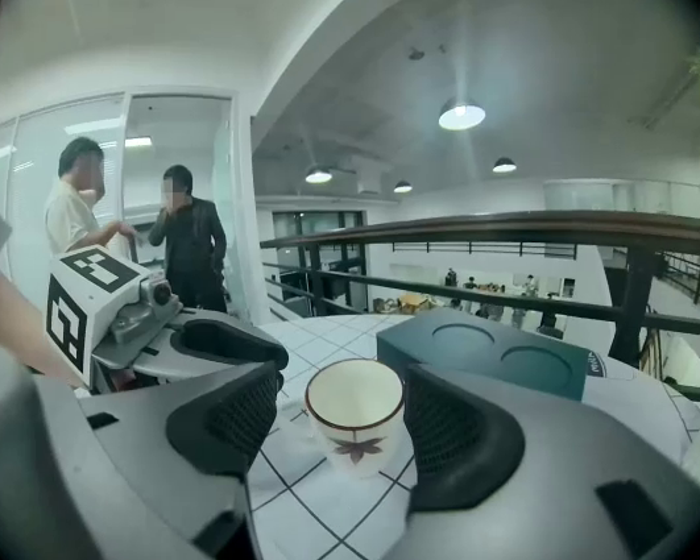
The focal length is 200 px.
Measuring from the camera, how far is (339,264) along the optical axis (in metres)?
6.38

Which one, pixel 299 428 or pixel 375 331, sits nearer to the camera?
pixel 299 428

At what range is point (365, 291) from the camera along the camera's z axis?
7250 mm

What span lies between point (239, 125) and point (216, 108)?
0.950 ft

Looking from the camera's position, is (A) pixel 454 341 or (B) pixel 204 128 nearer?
(A) pixel 454 341

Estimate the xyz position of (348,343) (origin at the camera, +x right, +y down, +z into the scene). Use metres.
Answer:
(-0.002, 0.122, 0.376)

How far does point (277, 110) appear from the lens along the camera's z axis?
4.258ft

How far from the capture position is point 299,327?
1.494 ft

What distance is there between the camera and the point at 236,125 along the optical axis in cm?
126.0

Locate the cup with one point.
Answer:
[355,405]

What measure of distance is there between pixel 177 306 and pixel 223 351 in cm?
6.1

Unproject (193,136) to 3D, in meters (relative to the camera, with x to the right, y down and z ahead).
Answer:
(-1.272, -1.165, 1.121)

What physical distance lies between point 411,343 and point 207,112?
2.14 m

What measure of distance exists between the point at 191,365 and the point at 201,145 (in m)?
1.93

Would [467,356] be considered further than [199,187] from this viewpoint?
No

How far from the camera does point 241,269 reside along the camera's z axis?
5.045ft

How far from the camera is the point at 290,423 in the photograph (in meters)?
0.20

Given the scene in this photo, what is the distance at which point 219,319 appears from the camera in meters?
0.16
